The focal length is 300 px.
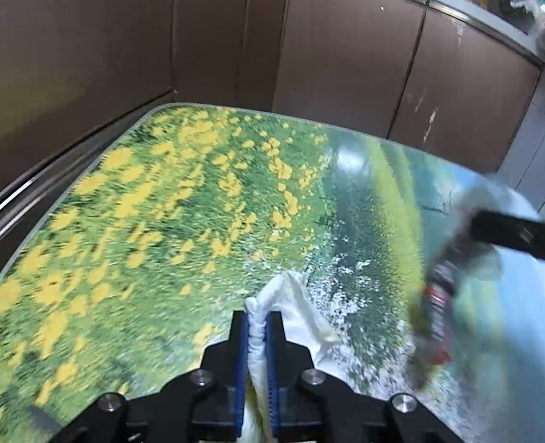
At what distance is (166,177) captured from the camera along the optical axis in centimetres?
25.1

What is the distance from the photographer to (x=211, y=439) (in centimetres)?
6.3

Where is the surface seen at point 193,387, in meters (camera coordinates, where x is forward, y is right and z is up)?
(0.071, -0.022, -0.046)

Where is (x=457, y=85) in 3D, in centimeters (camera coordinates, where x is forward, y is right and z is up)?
(76.9, 61.7, 46.2)

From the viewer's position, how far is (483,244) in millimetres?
141

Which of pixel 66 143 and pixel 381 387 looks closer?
pixel 381 387

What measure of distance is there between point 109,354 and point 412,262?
0.721 feet

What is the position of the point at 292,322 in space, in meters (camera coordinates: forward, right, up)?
(0.142, 0.010, -0.050)

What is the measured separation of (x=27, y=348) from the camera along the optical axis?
4.73 inches

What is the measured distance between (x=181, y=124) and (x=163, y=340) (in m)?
0.26

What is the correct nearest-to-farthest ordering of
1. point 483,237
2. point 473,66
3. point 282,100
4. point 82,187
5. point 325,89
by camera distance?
point 483,237, point 82,187, point 473,66, point 325,89, point 282,100

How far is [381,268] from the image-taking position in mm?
206

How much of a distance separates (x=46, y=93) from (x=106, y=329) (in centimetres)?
30.4

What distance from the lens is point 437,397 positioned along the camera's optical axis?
13.5 centimetres

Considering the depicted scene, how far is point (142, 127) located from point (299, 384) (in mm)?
333

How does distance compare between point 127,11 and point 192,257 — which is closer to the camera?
point 192,257

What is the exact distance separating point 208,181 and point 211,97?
494mm

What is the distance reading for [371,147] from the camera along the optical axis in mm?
345

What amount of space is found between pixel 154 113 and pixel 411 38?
2.787 feet

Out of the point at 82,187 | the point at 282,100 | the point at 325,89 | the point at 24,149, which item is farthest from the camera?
the point at 282,100

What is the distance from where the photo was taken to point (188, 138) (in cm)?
30.6

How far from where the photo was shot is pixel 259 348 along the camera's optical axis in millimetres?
125

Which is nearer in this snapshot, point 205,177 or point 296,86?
point 205,177
